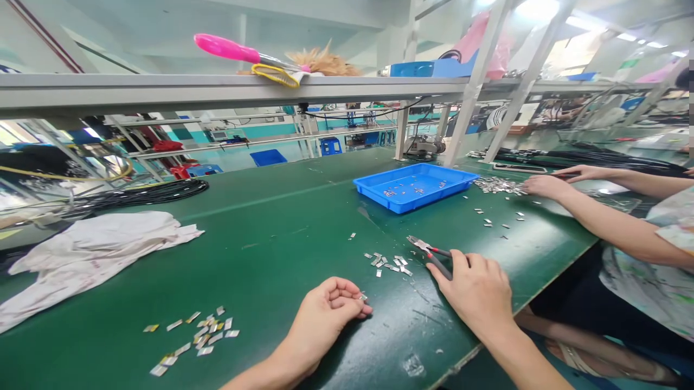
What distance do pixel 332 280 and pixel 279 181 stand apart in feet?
2.196

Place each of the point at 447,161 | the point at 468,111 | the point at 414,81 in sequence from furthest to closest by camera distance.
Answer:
the point at 447,161, the point at 468,111, the point at 414,81

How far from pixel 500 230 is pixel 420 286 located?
0.279 m

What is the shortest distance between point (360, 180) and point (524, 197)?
1.684 feet

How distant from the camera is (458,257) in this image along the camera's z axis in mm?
282

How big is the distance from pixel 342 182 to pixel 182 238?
54.9cm

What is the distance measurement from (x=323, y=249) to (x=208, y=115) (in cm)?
321.4

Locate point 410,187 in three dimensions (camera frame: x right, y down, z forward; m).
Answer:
(0.236, -0.034, 0.634)

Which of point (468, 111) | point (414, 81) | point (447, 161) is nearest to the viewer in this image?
point (414, 81)

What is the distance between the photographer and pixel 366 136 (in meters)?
4.366

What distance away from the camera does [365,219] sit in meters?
0.469

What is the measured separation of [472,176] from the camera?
573 millimetres

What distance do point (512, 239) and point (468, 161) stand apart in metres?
0.709

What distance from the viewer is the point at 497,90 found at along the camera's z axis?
26.22 inches

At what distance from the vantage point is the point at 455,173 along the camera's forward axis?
657 millimetres

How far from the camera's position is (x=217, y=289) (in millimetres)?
317

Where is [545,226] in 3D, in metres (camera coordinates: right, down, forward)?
(0.468, 0.102, 0.397)

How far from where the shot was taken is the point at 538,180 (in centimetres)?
47.0

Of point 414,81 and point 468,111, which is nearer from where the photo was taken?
point 414,81

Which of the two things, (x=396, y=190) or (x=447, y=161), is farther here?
(x=447, y=161)

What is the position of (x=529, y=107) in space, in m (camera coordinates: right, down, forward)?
(1.532, -0.973, 1.406)

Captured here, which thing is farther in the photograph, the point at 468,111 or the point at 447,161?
the point at 447,161

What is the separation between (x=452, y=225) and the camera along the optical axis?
418mm
